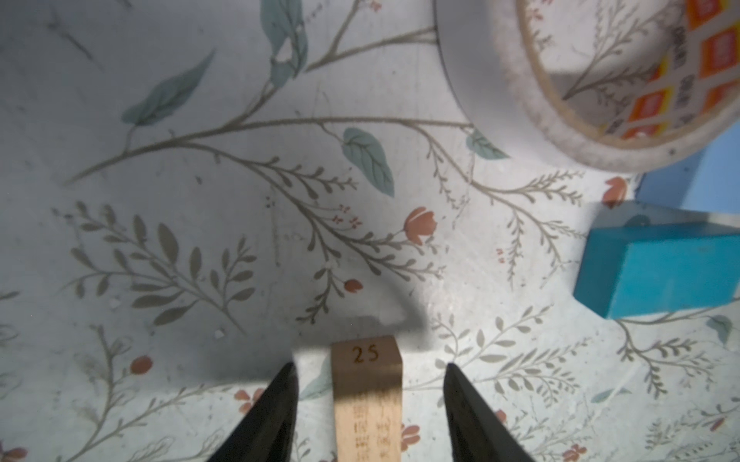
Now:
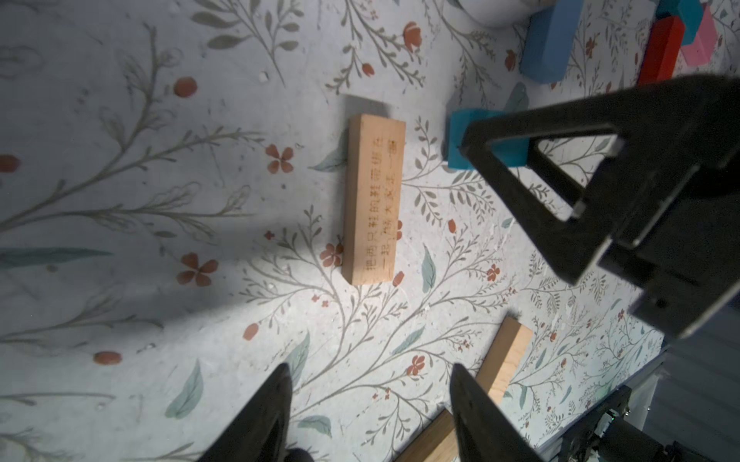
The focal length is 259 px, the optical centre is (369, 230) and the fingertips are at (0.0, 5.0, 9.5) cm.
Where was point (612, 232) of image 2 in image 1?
out of view
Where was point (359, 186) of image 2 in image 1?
[339, 440]
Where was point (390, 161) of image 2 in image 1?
[381, 409]
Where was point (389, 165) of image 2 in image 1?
[380, 414]
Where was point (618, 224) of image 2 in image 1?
out of view
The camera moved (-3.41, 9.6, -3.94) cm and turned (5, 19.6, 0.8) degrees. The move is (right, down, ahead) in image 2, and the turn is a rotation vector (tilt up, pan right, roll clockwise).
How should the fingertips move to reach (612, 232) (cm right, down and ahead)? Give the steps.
Same point in image 1: out of view, so can't triangulate
Depth by eye ≈ 7.7 cm
Right of the camera = (x − centre x) × depth / focal length = (612 − 369) × 7.7 / 259 = 7.2 cm
Down from the camera = (y − centre y) × depth / focal length = (232 − 230) × 7.7 / 259 = 0.1 cm
From the fingertips = (right, down, depth) − fingertips = (7.2, 0.1, 7.7) − (0.0, 5.0, 9.5) = (7.2, -4.9, -1.8) cm
Between the fingers? no
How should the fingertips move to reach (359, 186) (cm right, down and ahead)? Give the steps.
Same point in image 1: (339, 440)
Lens distortion: small
With the camera's turn undone = (339, 440) rotated by (-5, -19.6, -0.8) degrees = (238, 509)
Shift in y = 509 − 186 = 323 px
Pixels from centre = 509 − 230 = 279 px
Depth = (focal length × move down − pixels from centre × move ahead) / shift = (259 × 9.6 − 279 × (-3.94)) / 323 = (2486.4 − (-1099.26)) / 323 = 3585.66 / 323 = 11.1 cm
Right of the camera = (x − centre x) × depth / focal length = (359 − 369) × 11.1 / 259 = -0.4 cm
Down from the camera = (y − centre y) × depth / focal length = (186 − 230) × 11.1 / 259 = -1.9 cm
From the fingertips = (right, down, depth) − fingertips = (-0.4, -1.9, 11.1) − (0.0, 5.0, 9.5) = (-0.4, -6.9, 1.6) cm
Between the fingers? no
